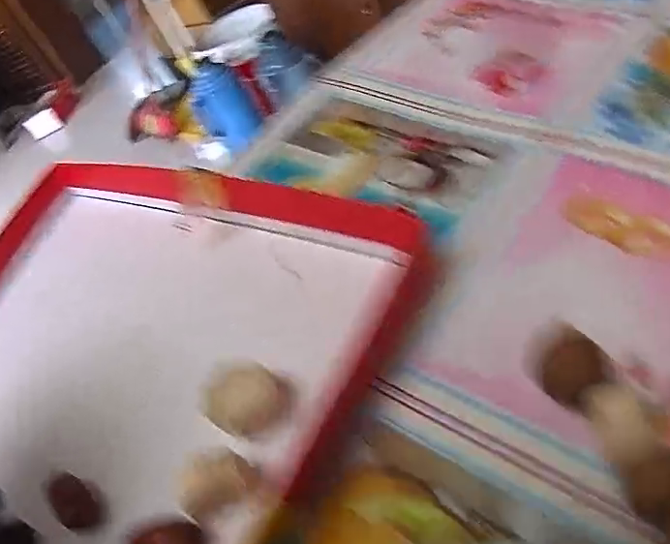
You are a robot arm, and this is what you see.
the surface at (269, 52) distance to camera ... 155.0 centimetres.
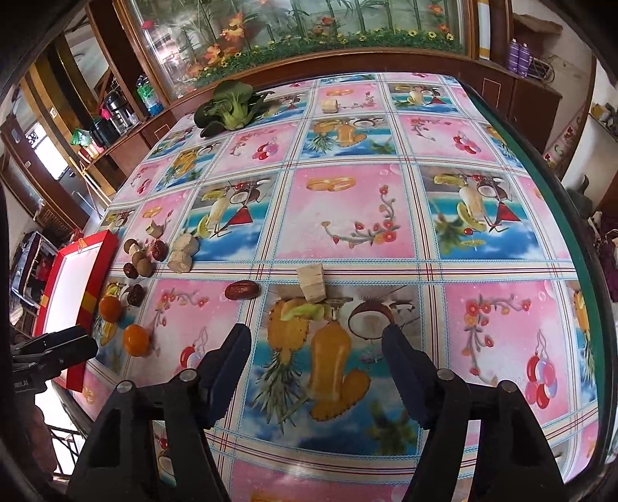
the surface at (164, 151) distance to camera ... 44.8 centimetres.
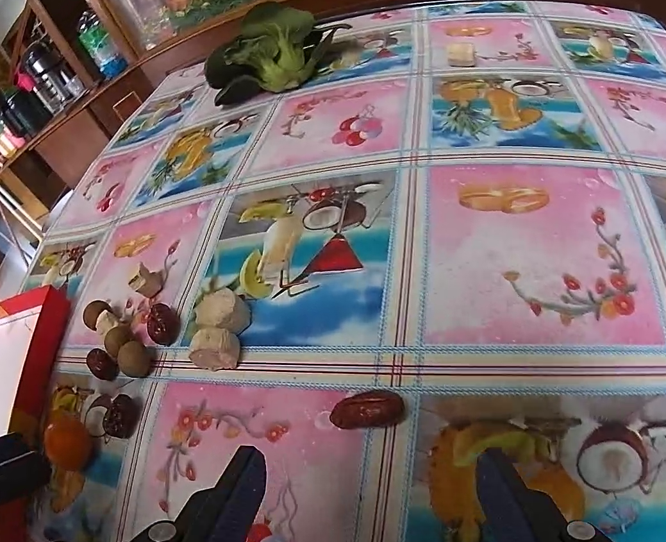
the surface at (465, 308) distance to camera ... 18.0 centimetres.
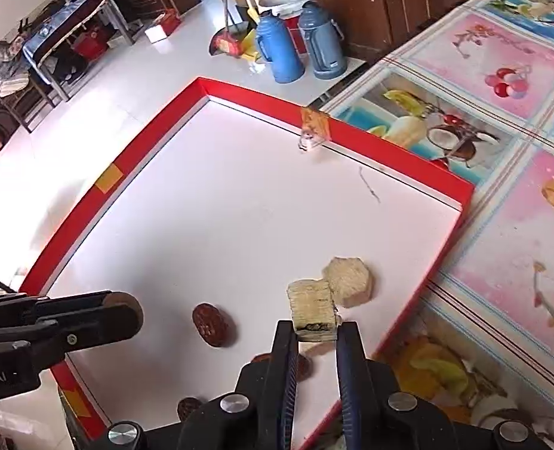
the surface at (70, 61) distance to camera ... 307.6 centimetres.
